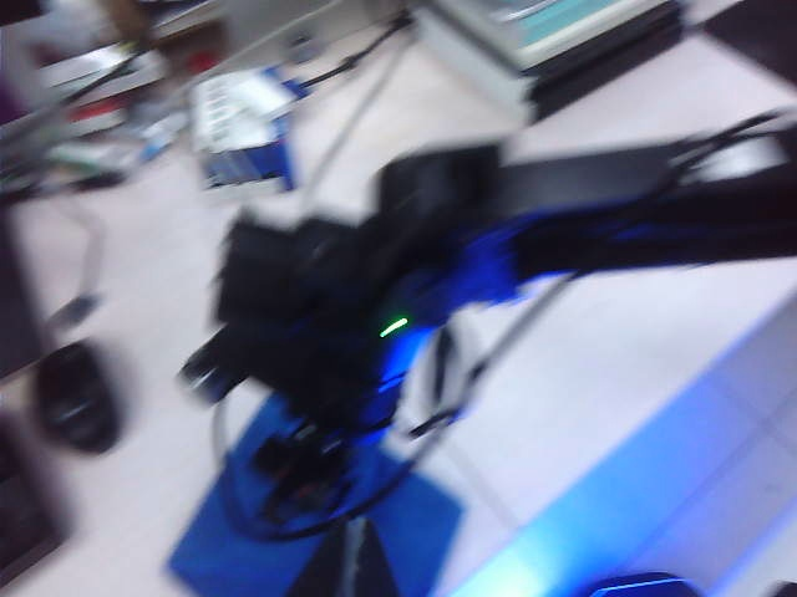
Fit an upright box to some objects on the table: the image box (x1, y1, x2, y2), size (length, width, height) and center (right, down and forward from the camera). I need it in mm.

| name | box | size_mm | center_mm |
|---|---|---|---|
| black computer mouse | [34, 342, 121, 453] | [100, 56, 32] | [-270, 87, 486] |

